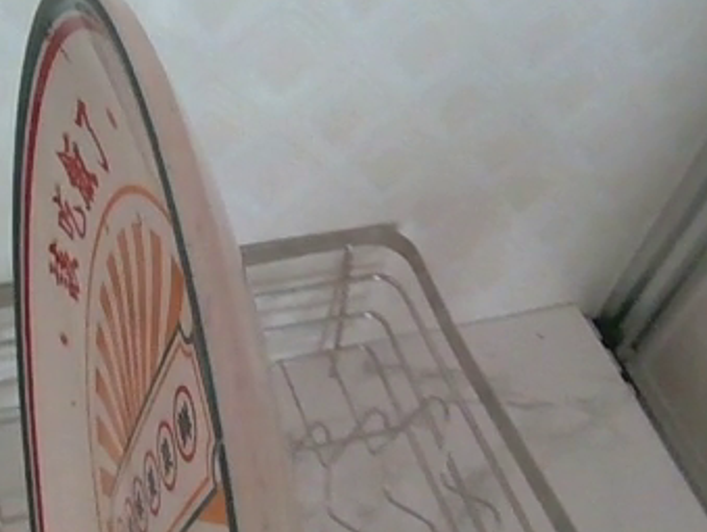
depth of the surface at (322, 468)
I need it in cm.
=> 48.0
